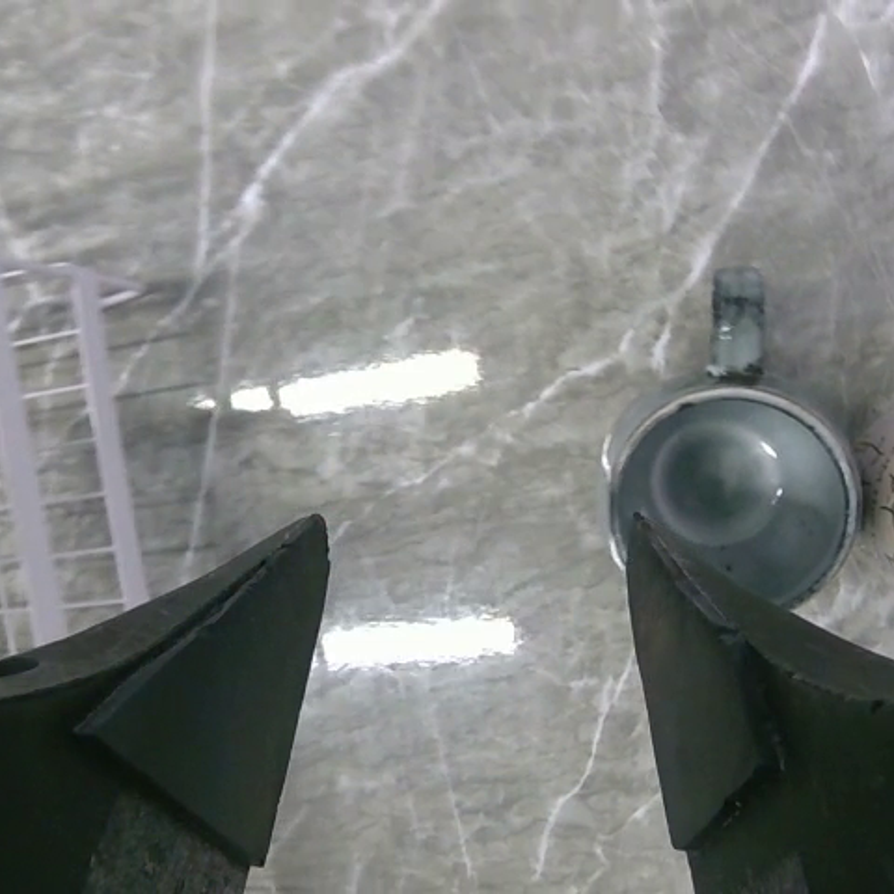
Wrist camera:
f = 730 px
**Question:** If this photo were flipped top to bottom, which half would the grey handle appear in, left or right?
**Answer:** right

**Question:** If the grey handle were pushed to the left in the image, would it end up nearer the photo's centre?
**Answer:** yes

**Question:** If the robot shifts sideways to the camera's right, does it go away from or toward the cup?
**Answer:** toward

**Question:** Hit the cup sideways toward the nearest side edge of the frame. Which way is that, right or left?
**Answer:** right

